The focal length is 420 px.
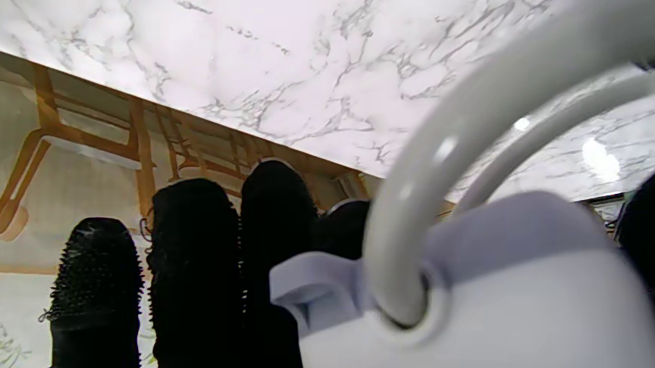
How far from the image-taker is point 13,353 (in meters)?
0.394

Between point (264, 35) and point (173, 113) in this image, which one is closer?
point (264, 35)

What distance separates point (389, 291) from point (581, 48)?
0.037 m

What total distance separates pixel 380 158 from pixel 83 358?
1.622 feet

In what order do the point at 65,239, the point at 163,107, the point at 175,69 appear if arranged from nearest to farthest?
the point at 175,69 < the point at 65,239 < the point at 163,107

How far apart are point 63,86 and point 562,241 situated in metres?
0.663

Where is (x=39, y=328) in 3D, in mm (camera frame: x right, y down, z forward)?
(-313, 156, 418)

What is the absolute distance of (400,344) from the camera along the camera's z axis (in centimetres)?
6.1

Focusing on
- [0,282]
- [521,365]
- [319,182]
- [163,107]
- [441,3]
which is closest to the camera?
[521,365]

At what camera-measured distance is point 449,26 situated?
0.319 m

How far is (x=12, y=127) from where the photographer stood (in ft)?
1.622

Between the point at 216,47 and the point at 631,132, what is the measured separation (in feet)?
1.534

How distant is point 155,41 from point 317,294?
31.4cm

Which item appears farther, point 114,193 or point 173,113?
point 173,113

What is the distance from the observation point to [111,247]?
0.096 metres

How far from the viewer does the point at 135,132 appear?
0.613m

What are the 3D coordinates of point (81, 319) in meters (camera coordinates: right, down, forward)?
(-0.058, 0.032, 0.091)

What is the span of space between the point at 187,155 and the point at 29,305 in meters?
0.317

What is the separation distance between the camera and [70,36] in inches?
12.29

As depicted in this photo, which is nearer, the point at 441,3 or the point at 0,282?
the point at 441,3

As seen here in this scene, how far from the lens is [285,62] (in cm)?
35.4

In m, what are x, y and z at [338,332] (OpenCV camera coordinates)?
(0.002, 0.024, 0.066)

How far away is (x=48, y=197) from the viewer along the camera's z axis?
0.484 metres
